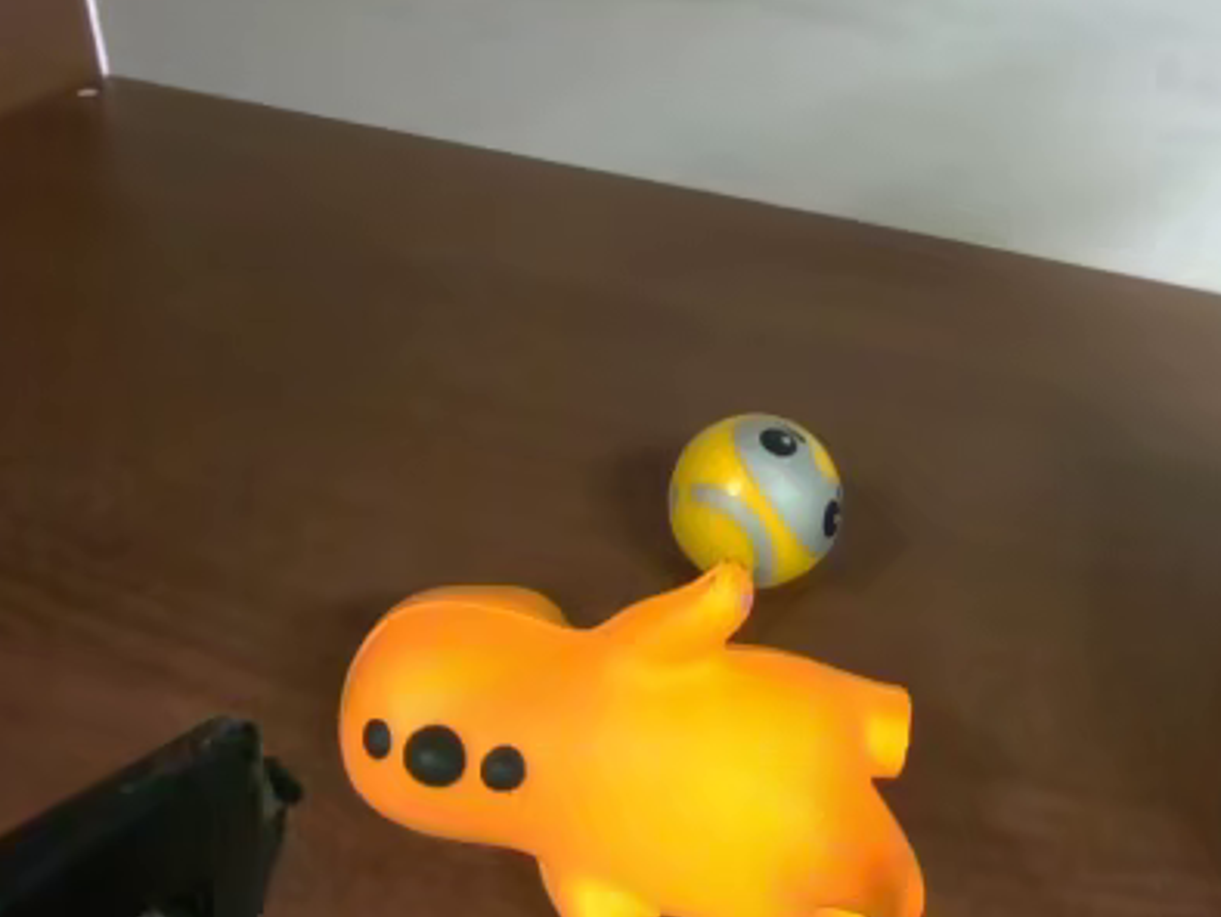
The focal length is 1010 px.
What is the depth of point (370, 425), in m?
0.39
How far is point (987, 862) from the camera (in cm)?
27.3
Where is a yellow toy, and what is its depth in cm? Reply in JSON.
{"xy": [658, 754], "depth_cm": 22.2}
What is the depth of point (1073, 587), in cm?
37.0
